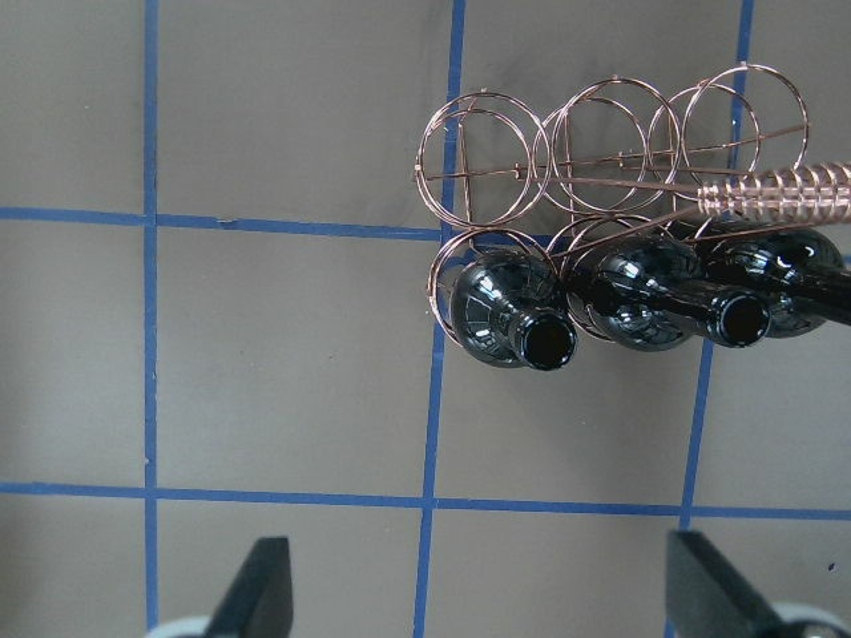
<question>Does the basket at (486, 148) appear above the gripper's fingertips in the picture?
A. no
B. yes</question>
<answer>B</answer>
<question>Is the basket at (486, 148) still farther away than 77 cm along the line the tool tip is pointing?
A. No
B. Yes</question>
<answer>A</answer>
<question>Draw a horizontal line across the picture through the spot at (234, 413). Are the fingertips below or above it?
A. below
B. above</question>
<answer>A</answer>
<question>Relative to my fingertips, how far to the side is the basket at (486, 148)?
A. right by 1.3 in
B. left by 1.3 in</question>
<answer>A</answer>
